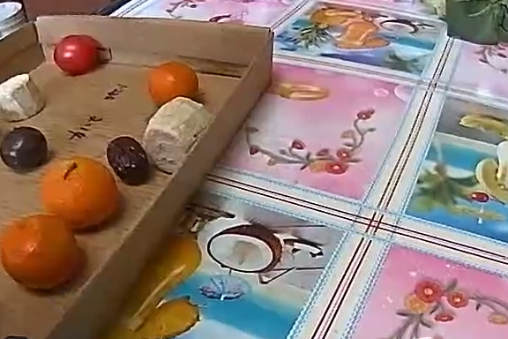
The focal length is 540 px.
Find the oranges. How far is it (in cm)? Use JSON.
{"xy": [59, 224], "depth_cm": 22.0}
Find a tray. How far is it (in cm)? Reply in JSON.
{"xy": [174, 198], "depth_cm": 23.7}
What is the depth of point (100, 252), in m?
0.24
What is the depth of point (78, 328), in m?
0.18
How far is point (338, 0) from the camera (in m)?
0.49
